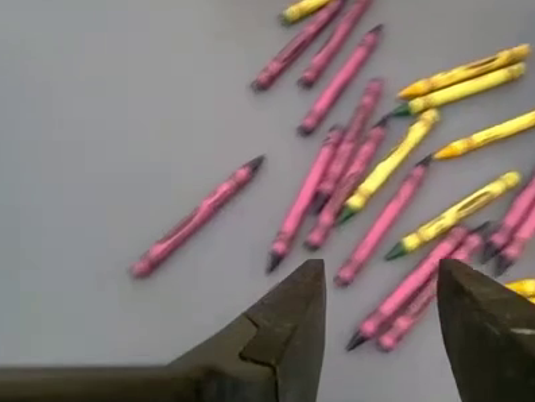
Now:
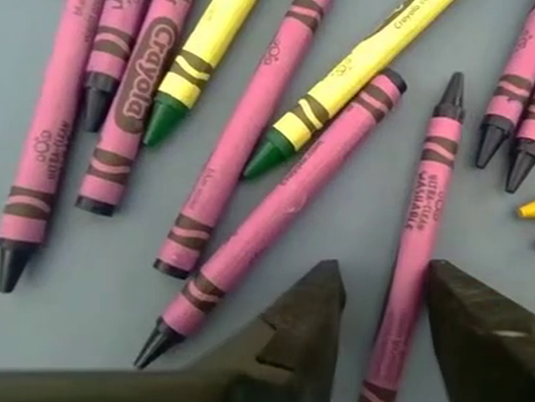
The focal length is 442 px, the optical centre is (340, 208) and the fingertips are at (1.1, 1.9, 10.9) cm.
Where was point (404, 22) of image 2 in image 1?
[468, 204]
